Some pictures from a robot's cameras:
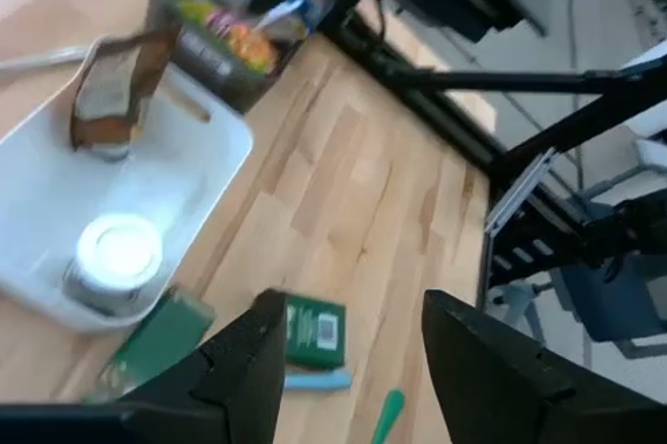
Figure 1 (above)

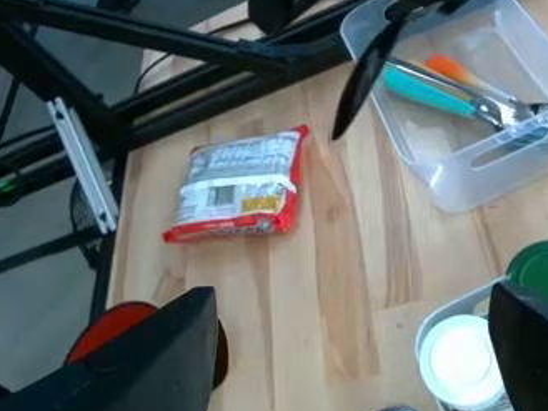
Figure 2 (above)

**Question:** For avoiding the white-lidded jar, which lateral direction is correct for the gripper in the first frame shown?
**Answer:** right

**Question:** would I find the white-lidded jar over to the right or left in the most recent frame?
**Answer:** right

